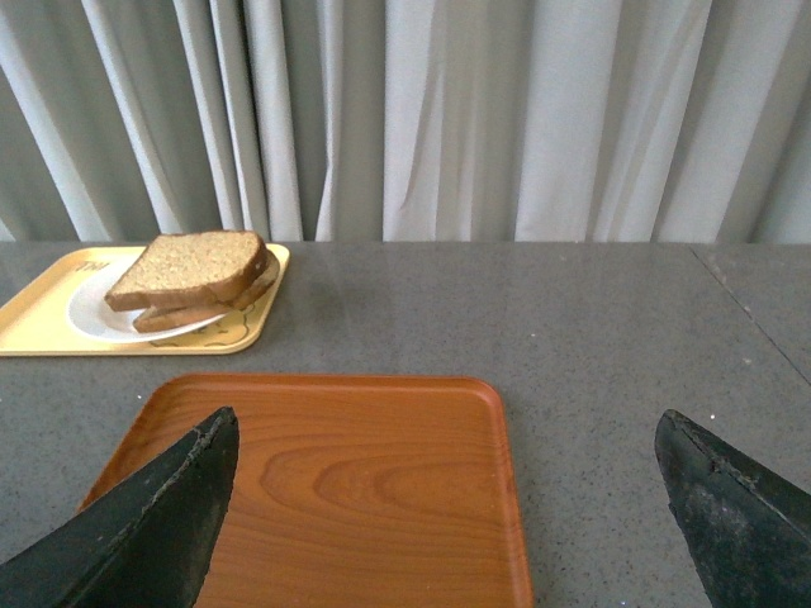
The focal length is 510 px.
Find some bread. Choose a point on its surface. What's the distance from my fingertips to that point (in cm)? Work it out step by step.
Where the fingertips would meet: pixel (445, 423), depth ≈ 10.0 cm
Bread: pixel (184, 271), depth ≈ 49.8 cm
Ahead = object depth − fingertip depth = 49.8 − 10.0 = 39.8 cm
Right of the fingertips ≈ -22.7 cm
Down from the fingertips ≈ -6.0 cm
Distance = √(ahead² + right² + down²) = √(39.8² + (-22.7)² + (-6.0)²) = 46.2 cm
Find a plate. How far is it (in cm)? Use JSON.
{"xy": [91, 317], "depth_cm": 52.9}
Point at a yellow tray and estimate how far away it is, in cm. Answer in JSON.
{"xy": [34, 328], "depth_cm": 55.4}
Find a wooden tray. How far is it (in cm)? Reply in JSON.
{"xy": [373, 499], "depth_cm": 36.2}
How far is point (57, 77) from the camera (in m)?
0.621
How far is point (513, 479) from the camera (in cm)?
36.6
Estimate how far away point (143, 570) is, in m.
0.069
